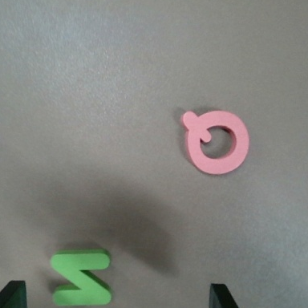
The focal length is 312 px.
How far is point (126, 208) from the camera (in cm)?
17.3
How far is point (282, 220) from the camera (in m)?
0.175
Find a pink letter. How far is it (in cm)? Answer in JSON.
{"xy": [215, 141], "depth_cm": 16.9}
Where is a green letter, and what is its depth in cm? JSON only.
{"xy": [82, 277], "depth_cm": 17.0}
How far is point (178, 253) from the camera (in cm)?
17.6
